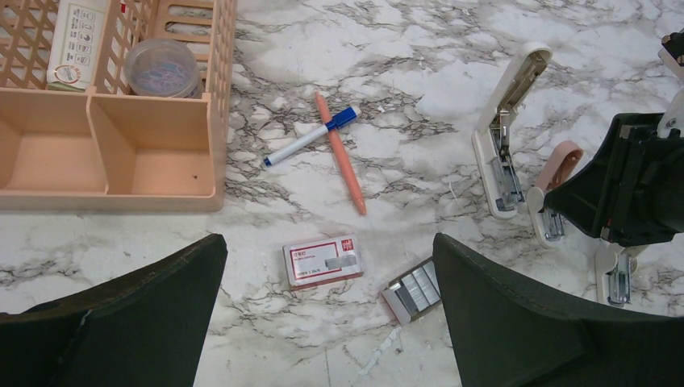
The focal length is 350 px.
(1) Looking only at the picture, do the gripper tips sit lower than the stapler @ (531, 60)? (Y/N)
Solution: Y
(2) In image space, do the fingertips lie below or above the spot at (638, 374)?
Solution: Above
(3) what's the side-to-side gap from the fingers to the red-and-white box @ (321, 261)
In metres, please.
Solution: Left by 0.013 m
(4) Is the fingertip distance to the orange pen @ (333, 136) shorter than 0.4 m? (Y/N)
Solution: Y
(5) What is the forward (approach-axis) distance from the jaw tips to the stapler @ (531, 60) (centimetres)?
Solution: 21.1 cm
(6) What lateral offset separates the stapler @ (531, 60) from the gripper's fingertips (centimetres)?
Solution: Right by 17.6 cm
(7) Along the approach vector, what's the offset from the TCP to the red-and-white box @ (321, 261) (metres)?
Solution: 0.076 m
